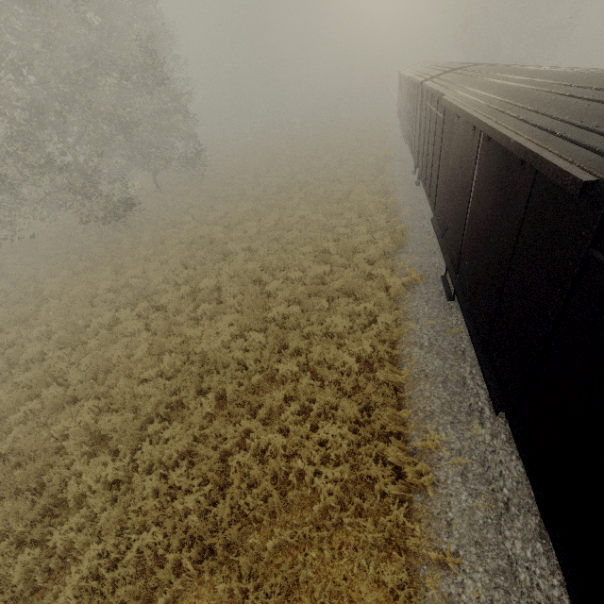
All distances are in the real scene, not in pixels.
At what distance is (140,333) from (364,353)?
8.02m

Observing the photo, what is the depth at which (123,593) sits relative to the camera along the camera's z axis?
4.79m

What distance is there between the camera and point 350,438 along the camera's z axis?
650 centimetres

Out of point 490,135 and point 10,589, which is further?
point 10,589

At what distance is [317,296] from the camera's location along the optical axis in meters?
10.6

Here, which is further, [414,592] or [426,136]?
[426,136]

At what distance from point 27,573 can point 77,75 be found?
1937 cm

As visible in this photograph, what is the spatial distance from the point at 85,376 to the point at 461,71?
16906 mm

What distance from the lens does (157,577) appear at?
5.07m

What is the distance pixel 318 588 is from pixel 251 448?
2.66 meters

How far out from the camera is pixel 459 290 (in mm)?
7188

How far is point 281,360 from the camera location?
877 centimetres

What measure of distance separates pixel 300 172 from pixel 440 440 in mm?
21109

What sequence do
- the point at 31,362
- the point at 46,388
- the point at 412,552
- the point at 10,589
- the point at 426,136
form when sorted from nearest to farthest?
the point at 412,552
the point at 10,589
the point at 46,388
the point at 31,362
the point at 426,136

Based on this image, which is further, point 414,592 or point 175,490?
point 175,490

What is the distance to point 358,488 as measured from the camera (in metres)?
5.56

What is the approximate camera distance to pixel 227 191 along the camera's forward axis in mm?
22297

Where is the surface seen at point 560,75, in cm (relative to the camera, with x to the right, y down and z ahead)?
(517, -453, 605)

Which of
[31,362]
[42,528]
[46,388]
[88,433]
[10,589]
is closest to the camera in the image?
[10,589]

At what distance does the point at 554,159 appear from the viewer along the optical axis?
319 cm
